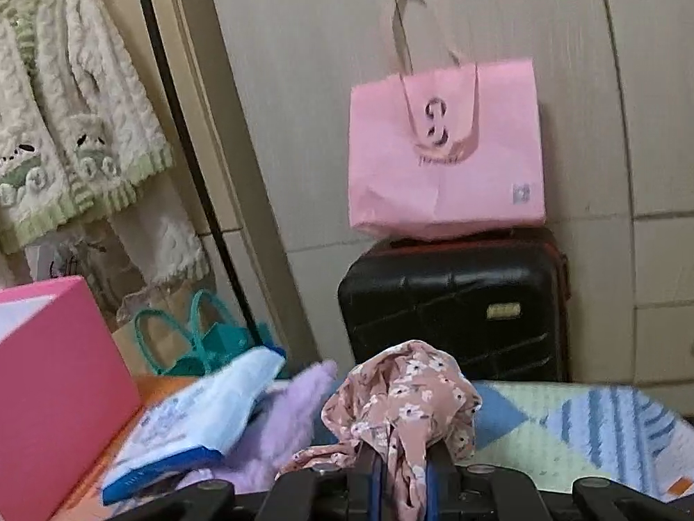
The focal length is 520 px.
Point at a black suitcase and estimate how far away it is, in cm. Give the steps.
Position in the image: (485, 299)
Edge pixels: (340, 306), (565, 304)
Span in the image = √((565 - 340)² + (306 - 304)²) = 225 px
Physical span ≈ 35.9 cm
Distance = focal length · physical span / span in the image = 520 · 35.9 / 225 = 83.0 cm
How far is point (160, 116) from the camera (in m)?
1.064
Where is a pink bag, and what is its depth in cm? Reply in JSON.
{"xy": [446, 145], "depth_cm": 76.5}
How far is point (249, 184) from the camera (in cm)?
120.3
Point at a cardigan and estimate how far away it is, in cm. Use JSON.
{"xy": [41, 126], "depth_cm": 79.9}
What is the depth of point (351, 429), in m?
0.139
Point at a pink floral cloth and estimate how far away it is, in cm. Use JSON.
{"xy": [404, 400], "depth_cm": 13.9}
